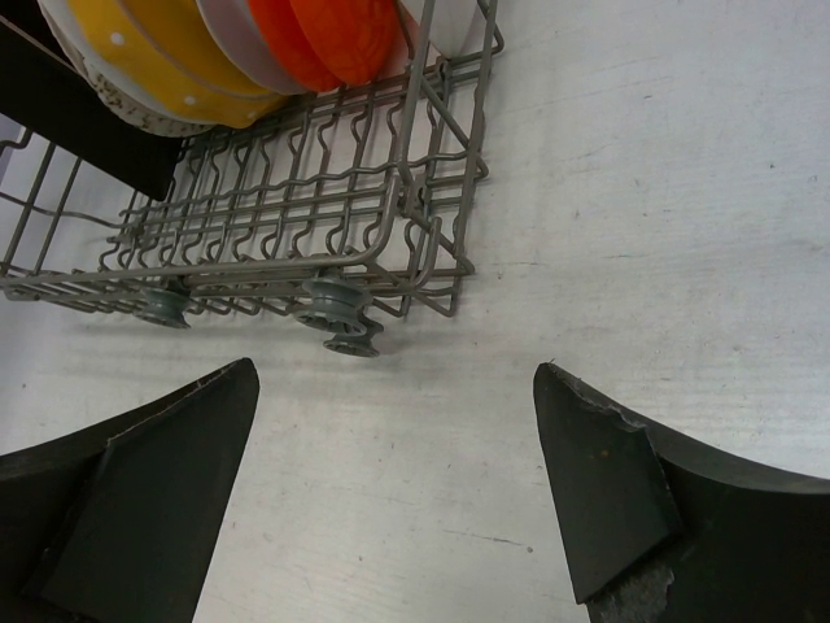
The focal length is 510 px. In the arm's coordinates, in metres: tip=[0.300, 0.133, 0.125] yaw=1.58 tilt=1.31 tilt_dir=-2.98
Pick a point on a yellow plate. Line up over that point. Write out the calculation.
Yellow plate: pixel (110, 33)
Where the gripper would land: (521, 431)
Gap right in the picture: about -0.165 m
Gap up in the picture: about 0.206 m
Picture right, in the arm's axes = (cos(yaw), sin(yaw)) = (cos(1.58), sin(1.58)) = (-0.009, 1.000)
Picture up, in the arm's axes = (-sin(yaw), cos(yaw)) = (-1.000, -0.009)
Move = gap right * picture right + gap up * picture up = -0.165 * (-0.009, 1.000) + 0.206 * (-1.000, -0.009) = (-0.205, -0.167) m
Target = tip + move = (0.300, 0.133) + (-0.205, -0.167) = (0.095, -0.034) m
Length of the move = sqrt((-0.205)^2 + (-0.167)^2) = 0.264 m
Lined up to begin with (within 0.02 m)? 0.264 >= 0.02, so no
